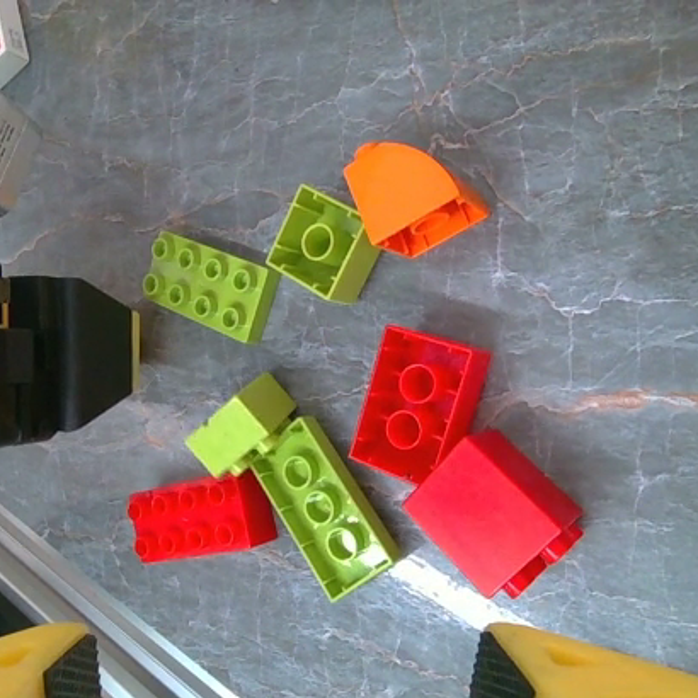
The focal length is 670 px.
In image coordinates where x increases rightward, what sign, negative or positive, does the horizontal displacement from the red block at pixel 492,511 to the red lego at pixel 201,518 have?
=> Negative
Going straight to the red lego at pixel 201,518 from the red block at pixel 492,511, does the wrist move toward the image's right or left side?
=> Left
